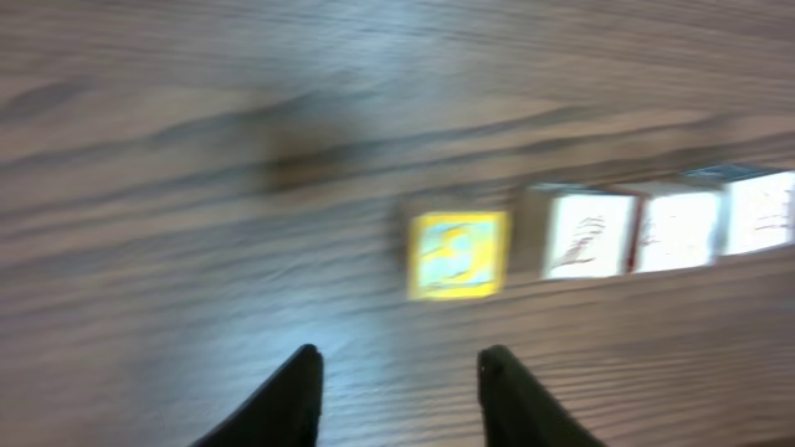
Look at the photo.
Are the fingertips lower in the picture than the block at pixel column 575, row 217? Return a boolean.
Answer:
True
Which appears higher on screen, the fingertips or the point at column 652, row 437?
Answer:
The fingertips
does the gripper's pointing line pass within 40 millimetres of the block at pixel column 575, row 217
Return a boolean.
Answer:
False
